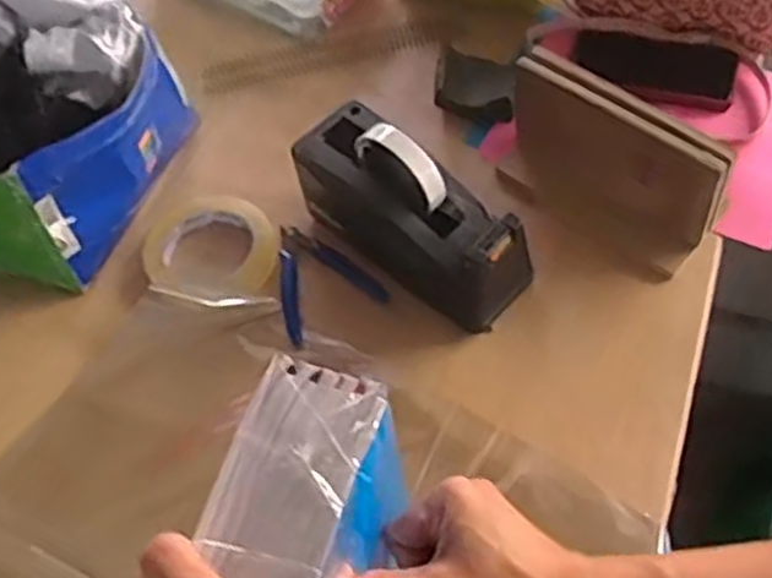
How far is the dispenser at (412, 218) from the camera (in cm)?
67.4
